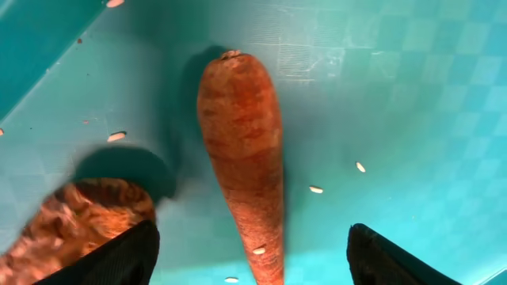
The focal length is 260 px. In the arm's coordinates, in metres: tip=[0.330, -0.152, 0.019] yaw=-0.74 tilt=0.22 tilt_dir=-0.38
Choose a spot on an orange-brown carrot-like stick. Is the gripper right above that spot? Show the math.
Orange-brown carrot-like stick: pixel (246, 174)
Going straight down, the gripper lands at: (249, 225)
Offset right in the picture: about -0.002 m
Offset up in the picture: about 0.024 m
Picture right, in the arm's axes = (cos(yaw), sin(yaw)) = (cos(-0.74), sin(-0.74)) = (0.738, -0.674)
Picture up, in the arm's axes = (-sin(yaw), cos(yaw)) = (0.674, 0.738)
Move = offset right * picture right + offset up * picture up = -0.002 * (0.738, -0.674) + 0.024 * (0.674, 0.738) = (0.015, 0.019) m
New position = tip + move = (0.330, -0.152) + (0.015, 0.019) = (0.345, -0.133) m
Distance to move = sqrt(0.015^2 + 0.019^2) = 0.024 m
Lined up (within 0.02 m)? 0.024 >= 0.02, so no
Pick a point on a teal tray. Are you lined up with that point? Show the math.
Teal tray: pixel (396, 95)
Going straight down, the gripper lands at: (249, 225)
Offset right in the picture: about 0.067 m
Offset up in the picture: about 0.045 m
Picture right, in the arm's axes = (cos(yaw), sin(yaw)) = (cos(-0.74), sin(-0.74)) = (0.738, -0.674)
Picture up, in the arm's axes = (-sin(yaw), cos(yaw)) = (0.674, 0.738)
Move = offset right * picture right + offset up * picture up = 0.067 * (0.738, -0.674) + 0.045 * (0.674, 0.738) = (0.080, -0.012) m
New position = tip + move = (0.330, -0.152) + (0.080, -0.012) = (0.410, -0.164) m
Distance to move = sqrt(0.080^2 + (-0.012)^2) = 0.081 m
Lined up (within 0.02 m)? 0.081 >= 0.02, so no
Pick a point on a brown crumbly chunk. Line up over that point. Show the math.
Brown crumbly chunk: pixel (75, 218)
Going straight down, the gripper lands at: (249, 225)
Offset right in the picture: about -0.061 m
Offset up in the picture: about 0.009 m
Picture right, in the arm's axes = (cos(yaw), sin(yaw)) = (cos(-0.74), sin(-0.74)) = (0.738, -0.674)
Picture up, in the arm's axes = (-sin(yaw), cos(yaw)) = (0.674, 0.738)
Move = offset right * picture right + offset up * picture up = -0.061 * (0.738, -0.674) + 0.009 * (0.674, 0.738) = (-0.039, 0.048) m
New position = tip + move = (0.330, -0.152) + (-0.039, 0.048) = (0.291, -0.104) m
Distance to move = sqrt((-0.039)^2 + 0.048^2) = 0.062 m
Already lined up (within 0.02 m)? 0.062 >= 0.02, so no
